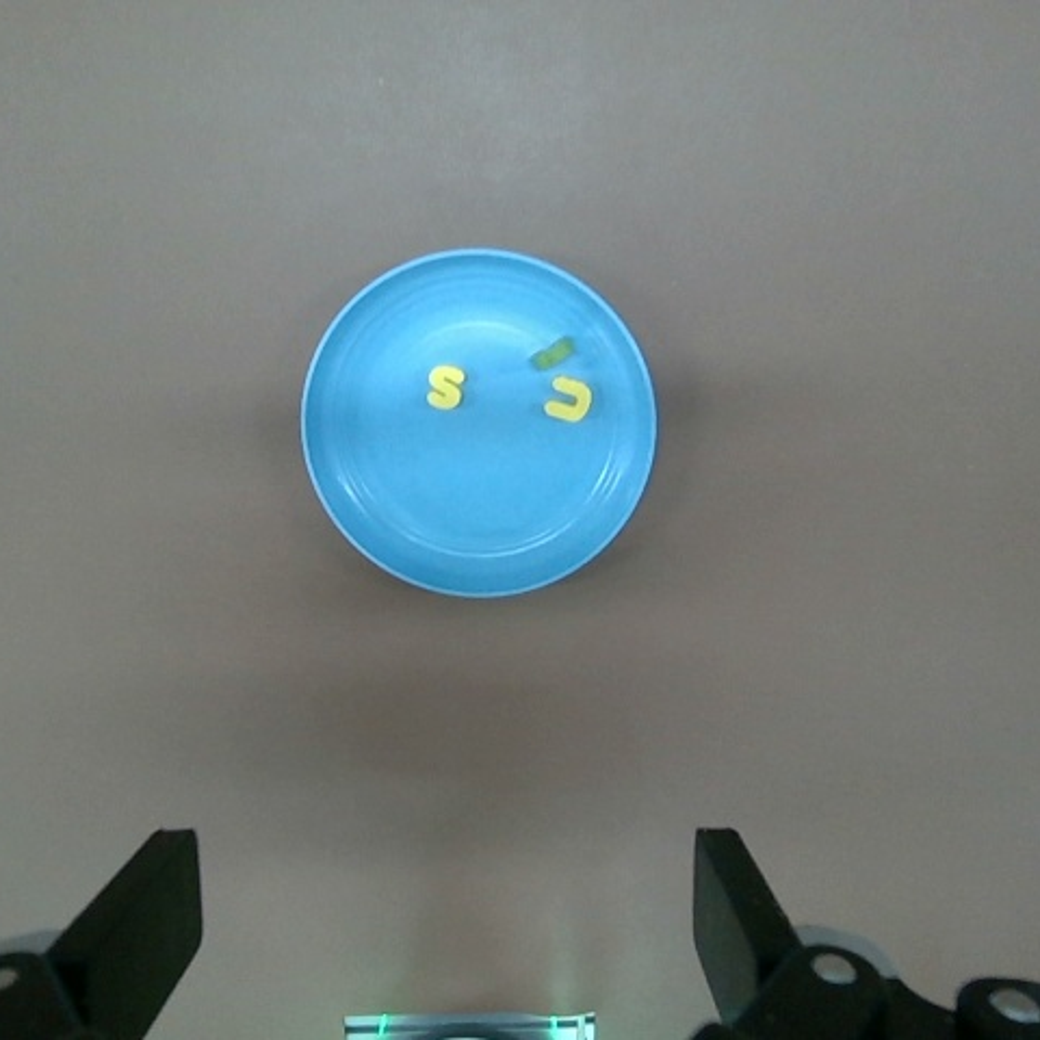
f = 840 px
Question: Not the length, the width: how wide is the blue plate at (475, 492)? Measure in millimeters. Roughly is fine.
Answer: 196

